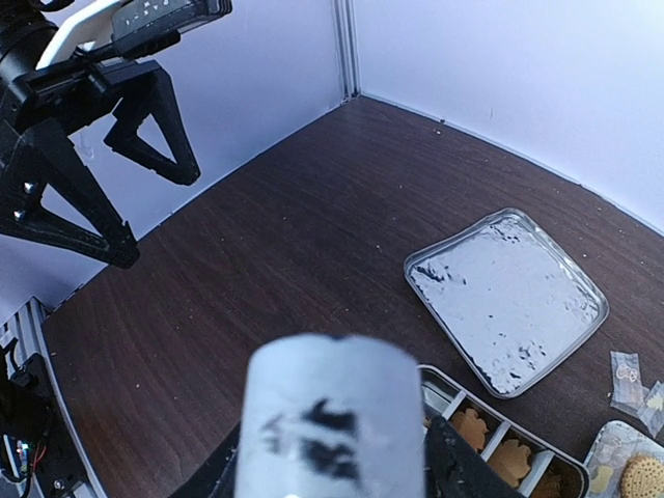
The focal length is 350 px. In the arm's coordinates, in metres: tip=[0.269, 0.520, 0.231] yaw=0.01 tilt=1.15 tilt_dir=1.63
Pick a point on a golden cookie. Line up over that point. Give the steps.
Golden cookie: pixel (471, 427)
Where the gripper would land: (342, 434)
Offset right in the picture ≈ 0.083 m
Offset up in the picture ≈ 0.033 m
Picture right, in the arm's axes = (cos(yaw), sin(yaw)) = (cos(0.01), sin(0.01)) = (1.000, 0.010)
Picture up, in the arm's axes = (-sin(yaw), cos(yaw)) = (-0.010, 1.000)
Move = offset right × picture right + offset up × picture up = 0.083 × (1.000, 0.010) + 0.033 × (-0.010, 1.000) = (0.083, 0.034) m
New position = tip + move = (0.269, 0.520) + (0.083, 0.034) = (0.352, 0.554) m
Length of the move = √(0.083² + 0.034²) = 0.090 m
Lined up before the move (within 0.02 m)? 0.090 ≥ 0.02, so no
